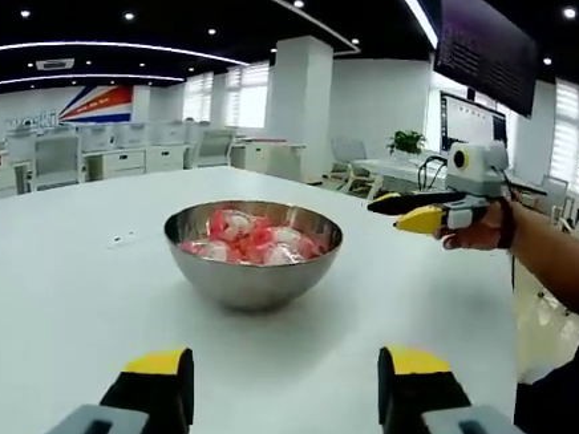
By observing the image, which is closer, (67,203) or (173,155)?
(67,203)

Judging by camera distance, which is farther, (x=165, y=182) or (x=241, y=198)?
(x=165, y=182)

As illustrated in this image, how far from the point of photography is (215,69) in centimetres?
583.0

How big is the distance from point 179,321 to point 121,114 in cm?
759.7

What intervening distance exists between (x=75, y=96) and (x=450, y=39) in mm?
7983

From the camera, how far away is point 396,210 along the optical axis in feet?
1.115

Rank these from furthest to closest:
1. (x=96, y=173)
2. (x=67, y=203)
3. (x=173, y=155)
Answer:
(x=173, y=155) > (x=96, y=173) > (x=67, y=203)

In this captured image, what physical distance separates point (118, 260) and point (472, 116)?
1.127m

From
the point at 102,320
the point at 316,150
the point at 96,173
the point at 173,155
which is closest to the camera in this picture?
the point at 102,320

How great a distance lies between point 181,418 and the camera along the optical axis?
0.065m

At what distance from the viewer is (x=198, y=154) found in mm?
2596

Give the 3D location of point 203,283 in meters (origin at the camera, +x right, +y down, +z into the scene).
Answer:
(-0.079, 0.061, 0.245)

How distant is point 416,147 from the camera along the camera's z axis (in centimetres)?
265.2

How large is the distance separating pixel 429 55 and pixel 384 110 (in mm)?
1387

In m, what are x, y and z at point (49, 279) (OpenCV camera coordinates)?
(-0.335, 0.087, 0.278)

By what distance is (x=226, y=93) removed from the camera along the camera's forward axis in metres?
5.786

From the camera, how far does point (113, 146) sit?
77.04 inches

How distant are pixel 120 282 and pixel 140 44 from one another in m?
5.292

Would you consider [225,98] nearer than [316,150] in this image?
No

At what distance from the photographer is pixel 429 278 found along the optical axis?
407 mm

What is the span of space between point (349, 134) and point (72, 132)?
452.4 cm

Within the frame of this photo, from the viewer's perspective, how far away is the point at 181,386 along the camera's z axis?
74 mm

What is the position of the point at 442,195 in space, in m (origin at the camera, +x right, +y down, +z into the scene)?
(0.208, -0.029, 0.339)
